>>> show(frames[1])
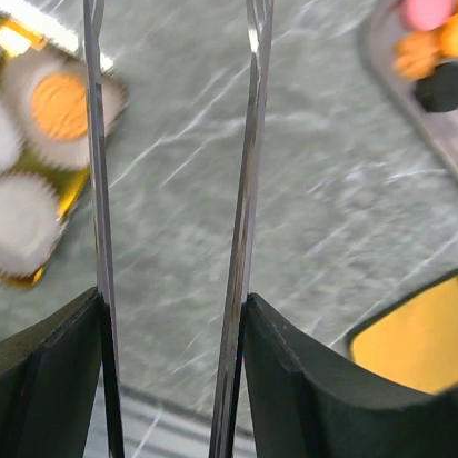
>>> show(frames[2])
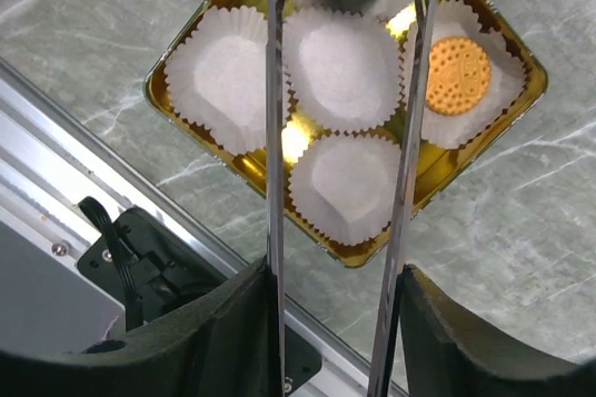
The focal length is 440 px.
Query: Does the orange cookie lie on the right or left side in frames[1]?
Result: Left
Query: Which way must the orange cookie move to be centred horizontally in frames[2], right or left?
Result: Left
